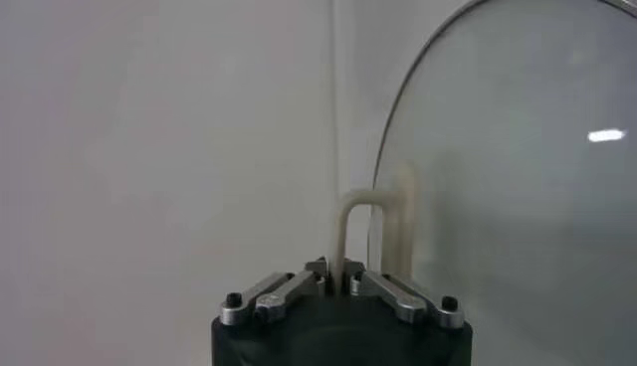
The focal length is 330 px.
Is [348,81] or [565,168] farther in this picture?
[348,81]

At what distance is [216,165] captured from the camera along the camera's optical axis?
552mm

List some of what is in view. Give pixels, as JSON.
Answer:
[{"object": "cover", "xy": [517, 178]}]

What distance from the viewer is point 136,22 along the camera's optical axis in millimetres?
534

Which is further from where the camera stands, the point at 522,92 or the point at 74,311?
the point at 74,311

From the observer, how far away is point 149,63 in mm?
537

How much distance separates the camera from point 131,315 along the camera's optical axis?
54.4 centimetres

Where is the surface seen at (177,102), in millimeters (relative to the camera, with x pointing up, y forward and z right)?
(142, 543, -234)

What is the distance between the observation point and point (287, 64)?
0.56 m

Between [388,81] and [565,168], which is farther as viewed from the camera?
[388,81]

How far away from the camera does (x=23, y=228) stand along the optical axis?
524 millimetres

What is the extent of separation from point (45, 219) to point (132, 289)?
0.18 metres

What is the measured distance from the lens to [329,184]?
57.0cm

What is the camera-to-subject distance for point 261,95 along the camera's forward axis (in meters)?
0.56

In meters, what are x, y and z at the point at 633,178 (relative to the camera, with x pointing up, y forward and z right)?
(0.003, 0.110, 0.107)

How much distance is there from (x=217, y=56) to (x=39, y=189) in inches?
14.17

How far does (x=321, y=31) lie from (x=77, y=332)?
0.65 meters

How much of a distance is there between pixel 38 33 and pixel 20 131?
0.16 metres
